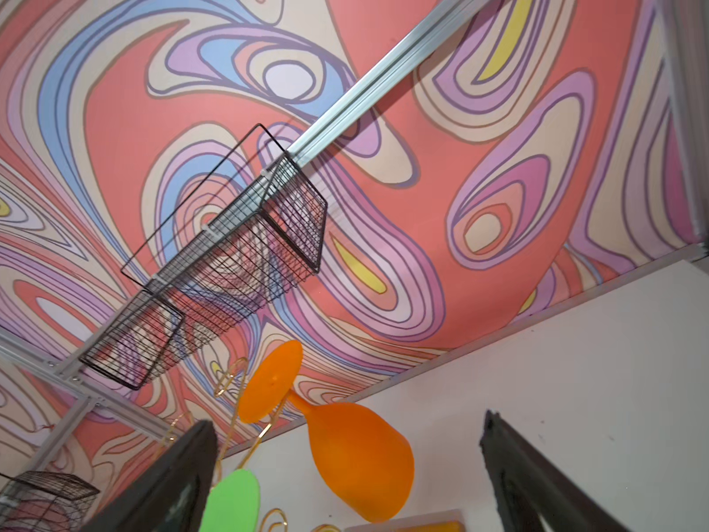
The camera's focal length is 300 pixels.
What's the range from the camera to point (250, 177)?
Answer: Maybe 46cm.
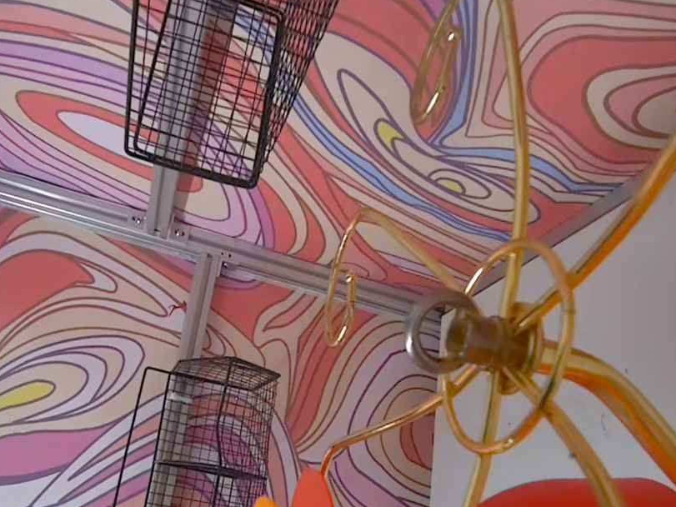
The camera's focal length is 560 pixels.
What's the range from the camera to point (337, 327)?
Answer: Maybe 88cm.
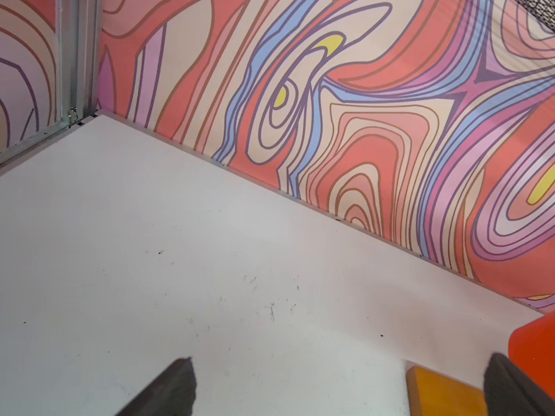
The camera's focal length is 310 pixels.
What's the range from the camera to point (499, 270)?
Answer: Maybe 59cm.
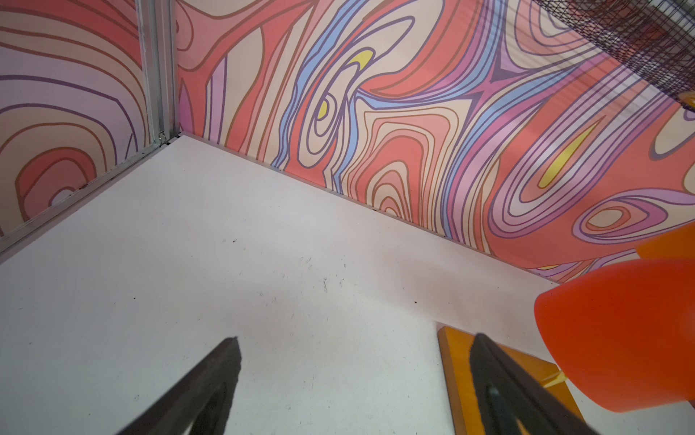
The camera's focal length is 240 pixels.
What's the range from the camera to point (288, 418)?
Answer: Maybe 23cm.
